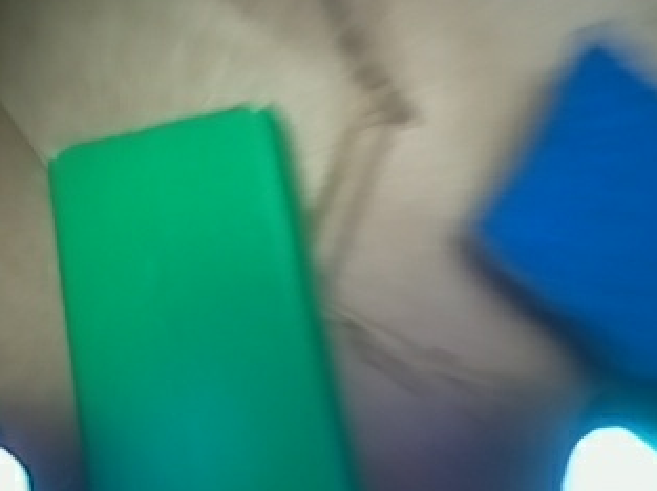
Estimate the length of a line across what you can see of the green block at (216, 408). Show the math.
Physical size ≈ 2.9 cm
Opposite edges: (80, 432), (335, 388)
Size in pixels = √((335 − 80)² + (432 − 388)²) = 259 px
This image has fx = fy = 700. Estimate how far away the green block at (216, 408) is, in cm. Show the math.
Depth = focal length × physical size / size in pixels = 700 × 2.9 / 259 = 7.8 cm
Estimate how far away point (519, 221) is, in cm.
8.4
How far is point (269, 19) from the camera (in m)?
0.097
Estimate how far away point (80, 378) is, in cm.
7.8
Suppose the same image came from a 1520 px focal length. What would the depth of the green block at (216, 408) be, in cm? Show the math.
Depth = focal length × physical size / size in pixels = 1520 × 2.9 / 259 = 17.0 cm
